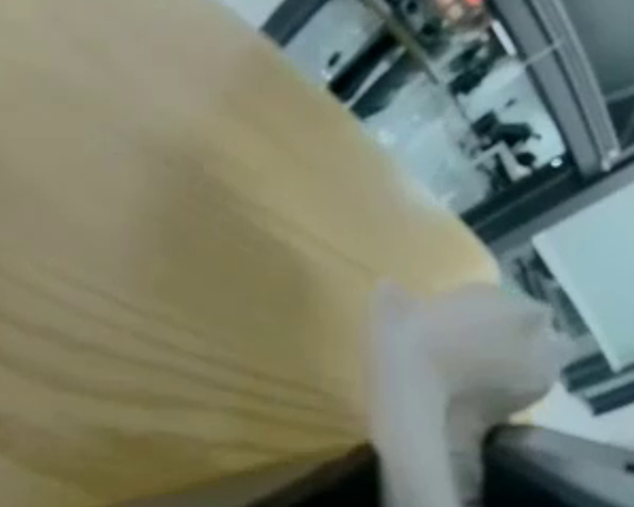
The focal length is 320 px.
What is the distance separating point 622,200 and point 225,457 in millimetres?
1305

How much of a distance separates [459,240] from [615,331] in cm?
167.6

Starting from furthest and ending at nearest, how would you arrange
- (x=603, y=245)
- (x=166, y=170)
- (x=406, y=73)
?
(x=406, y=73) > (x=603, y=245) > (x=166, y=170)

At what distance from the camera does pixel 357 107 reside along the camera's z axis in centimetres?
218.0

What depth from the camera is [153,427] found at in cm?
10.5

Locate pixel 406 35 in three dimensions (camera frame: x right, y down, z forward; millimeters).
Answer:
(350, -1044, 1345)

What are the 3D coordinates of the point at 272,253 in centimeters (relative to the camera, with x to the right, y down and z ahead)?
(-2.4, 0.0, 18.3)

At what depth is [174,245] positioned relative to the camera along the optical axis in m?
0.15

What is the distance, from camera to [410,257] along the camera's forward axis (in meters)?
0.28

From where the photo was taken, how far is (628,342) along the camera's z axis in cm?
121.7

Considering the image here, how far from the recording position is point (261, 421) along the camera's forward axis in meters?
0.13

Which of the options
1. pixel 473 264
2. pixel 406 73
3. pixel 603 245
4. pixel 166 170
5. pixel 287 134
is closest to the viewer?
pixel 166 170

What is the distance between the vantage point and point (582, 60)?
53.7cm

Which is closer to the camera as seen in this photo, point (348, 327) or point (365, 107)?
point (348, 327)

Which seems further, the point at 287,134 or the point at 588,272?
the point at 588,272

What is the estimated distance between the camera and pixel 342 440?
0.483 ft

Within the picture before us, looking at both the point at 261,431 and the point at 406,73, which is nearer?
the point at 261,431

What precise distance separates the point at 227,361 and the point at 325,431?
0.189ft

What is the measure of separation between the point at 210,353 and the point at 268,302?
0.04 meters

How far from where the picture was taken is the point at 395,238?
278 millimetres

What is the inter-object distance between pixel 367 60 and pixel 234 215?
5.641 ft

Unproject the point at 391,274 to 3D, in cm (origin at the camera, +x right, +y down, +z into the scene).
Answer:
(5.7, 1.6, 24.6)

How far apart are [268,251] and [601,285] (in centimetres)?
152.4
